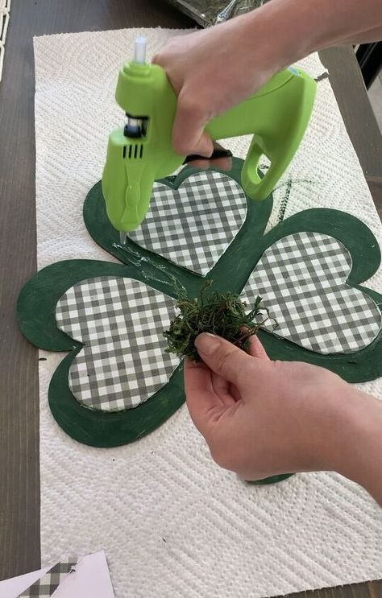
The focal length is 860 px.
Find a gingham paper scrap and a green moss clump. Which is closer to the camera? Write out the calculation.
Gingham paper scrap: at (117, 341), depth ≈ 66.6 cm
Green moss clump: at (212, 321), depth ≈ 58.7 cm
Compare the depths: 58.7 < 66.6
Closer: green moss clump
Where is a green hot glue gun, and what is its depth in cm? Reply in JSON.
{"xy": [155, 129], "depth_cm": 57.5}
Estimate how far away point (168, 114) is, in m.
0.568
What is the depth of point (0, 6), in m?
0.845
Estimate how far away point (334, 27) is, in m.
0.562
